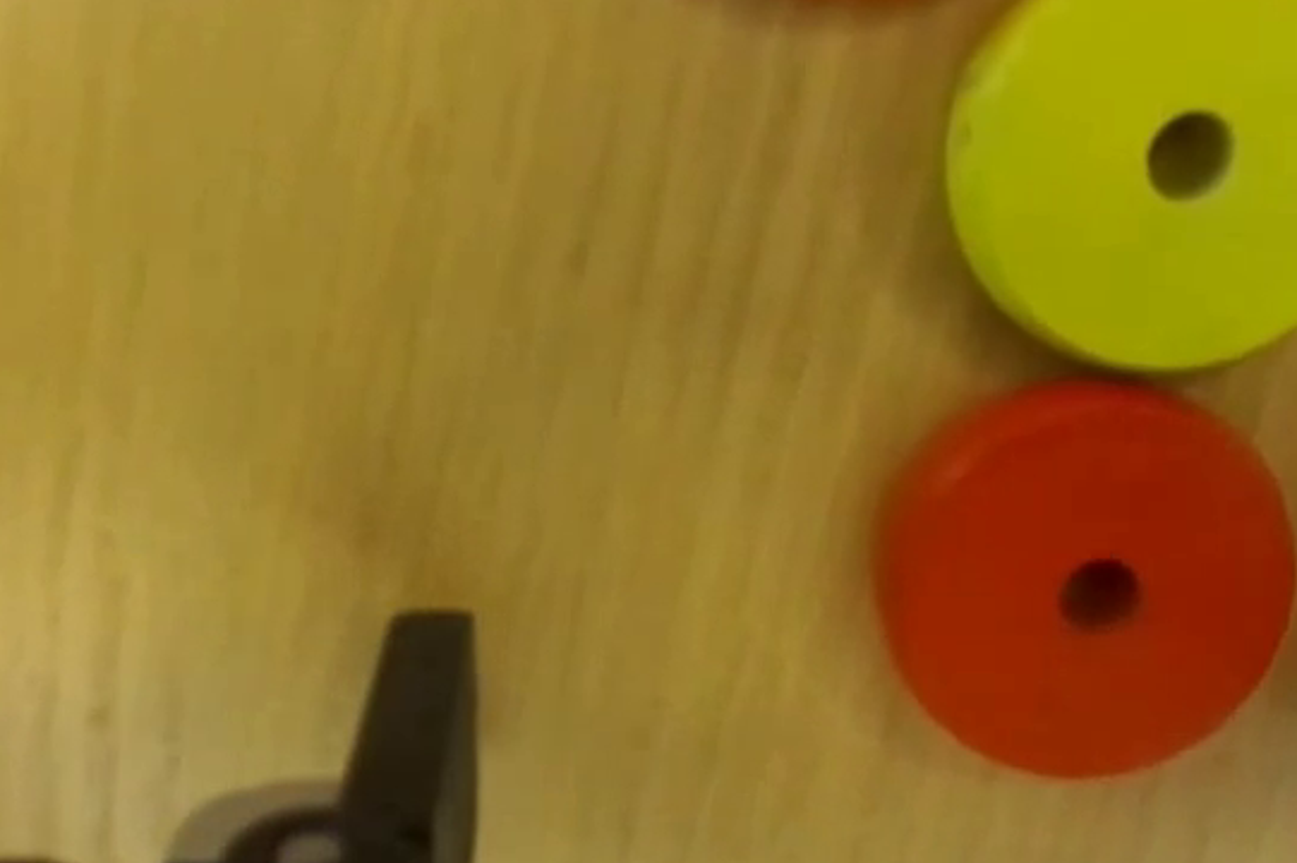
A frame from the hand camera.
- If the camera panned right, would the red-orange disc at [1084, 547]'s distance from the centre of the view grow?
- No.
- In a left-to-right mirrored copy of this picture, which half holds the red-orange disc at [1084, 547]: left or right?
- Left.
